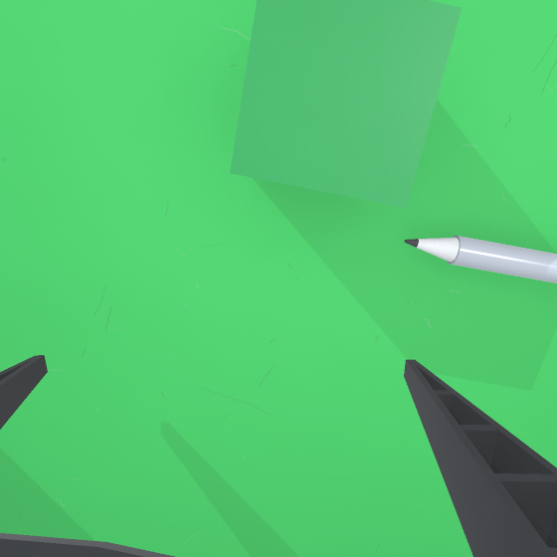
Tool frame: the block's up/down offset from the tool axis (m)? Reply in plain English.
Estimate: 0.070m up.
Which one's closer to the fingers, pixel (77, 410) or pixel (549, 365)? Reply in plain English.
Pretty sure it's pixel (77, 410).
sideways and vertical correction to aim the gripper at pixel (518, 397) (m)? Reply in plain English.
Shift it 0.100m right and 0.025m down.
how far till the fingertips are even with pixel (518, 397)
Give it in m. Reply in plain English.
Around 0.022m forward.
